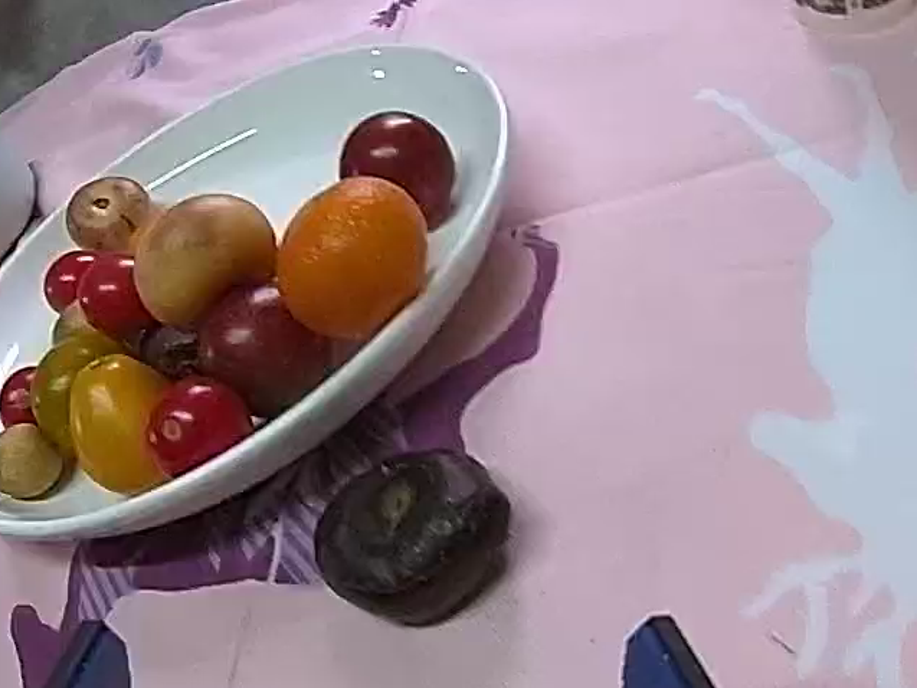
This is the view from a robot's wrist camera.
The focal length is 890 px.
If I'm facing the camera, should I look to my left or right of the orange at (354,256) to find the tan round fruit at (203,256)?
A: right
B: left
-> A
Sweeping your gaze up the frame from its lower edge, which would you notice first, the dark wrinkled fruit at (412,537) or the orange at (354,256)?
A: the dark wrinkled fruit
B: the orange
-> A
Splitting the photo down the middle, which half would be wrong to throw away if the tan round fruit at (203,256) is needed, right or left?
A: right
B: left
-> B
